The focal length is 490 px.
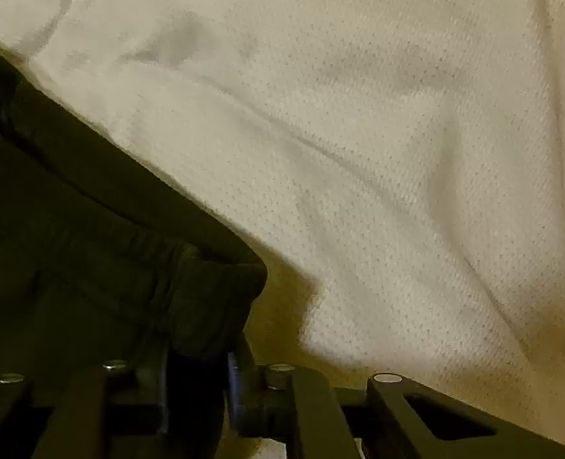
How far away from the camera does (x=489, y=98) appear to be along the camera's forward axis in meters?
0.151

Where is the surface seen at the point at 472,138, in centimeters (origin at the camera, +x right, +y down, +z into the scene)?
(6.5, -3.1, 15.5)

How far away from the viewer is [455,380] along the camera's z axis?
15.4 centimetres

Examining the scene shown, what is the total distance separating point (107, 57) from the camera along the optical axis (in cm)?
21.6

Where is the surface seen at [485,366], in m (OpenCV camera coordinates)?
(0.072, 0.046, 0.153)

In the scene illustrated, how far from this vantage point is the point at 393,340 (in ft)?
0.527

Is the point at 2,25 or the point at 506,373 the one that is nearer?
the point at 506,373

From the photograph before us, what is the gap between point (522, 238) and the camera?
15.1 centimetres

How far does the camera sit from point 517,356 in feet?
0.497

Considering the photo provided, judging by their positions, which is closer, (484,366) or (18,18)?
(484,366)

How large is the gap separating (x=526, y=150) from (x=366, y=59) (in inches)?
2.54

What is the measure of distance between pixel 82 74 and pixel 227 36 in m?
0.083

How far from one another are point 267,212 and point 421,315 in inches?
2.60

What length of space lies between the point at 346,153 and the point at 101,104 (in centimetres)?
11.8

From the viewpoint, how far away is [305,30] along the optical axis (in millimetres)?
172

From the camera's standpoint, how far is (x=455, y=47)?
0.153 m

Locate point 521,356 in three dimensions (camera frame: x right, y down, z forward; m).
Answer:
(0.085, 0.043, 0.152)

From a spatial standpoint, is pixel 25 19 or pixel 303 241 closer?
pixel 303 241

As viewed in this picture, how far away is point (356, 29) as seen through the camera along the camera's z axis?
16.5cm

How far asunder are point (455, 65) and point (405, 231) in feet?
0.197

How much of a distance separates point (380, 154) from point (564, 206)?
6.9cm
